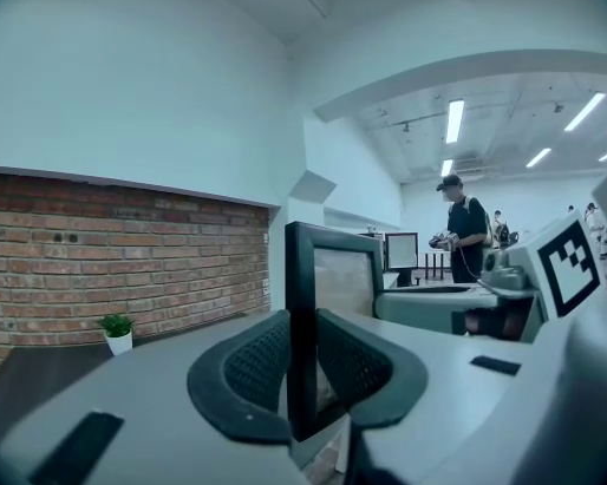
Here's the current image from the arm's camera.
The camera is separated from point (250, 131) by ninety-two centimetres.
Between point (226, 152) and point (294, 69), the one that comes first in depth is point (226, 152).
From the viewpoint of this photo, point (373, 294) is fourteen centimetres away.
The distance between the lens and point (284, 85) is one hundred fourteen centimetres.
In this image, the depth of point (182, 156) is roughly sixty-four centimetres.
